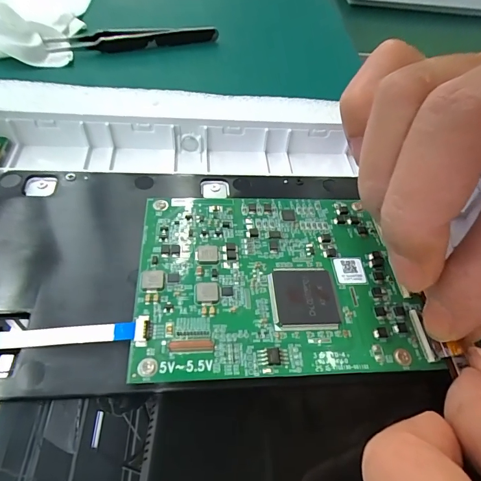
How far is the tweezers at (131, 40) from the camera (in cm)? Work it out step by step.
Edges: (44, 44), (218, 37)
Actual size across the line of sight ~ 12.1 cm
Size in the image = sqrt((218 - 44)**2 + (44 - 37)**2) = 174 px
Focal length ~ 370 px
Distance from the camera = focal length * actual size / size in the image = 370 * 12.1 / 174 = 25.7 cm
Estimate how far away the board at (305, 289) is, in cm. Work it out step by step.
Edges: (128, 362), (444, 364)
Actual size across the line of sight ~ 10.8 cm
Size in the image = sqrt((444 - 128)**2 + (364 - 362)**2) = 316 px
Distance from the camera = focal length * actual size / size in the image = 370 * 10.8 / 316 = 12.6 cm
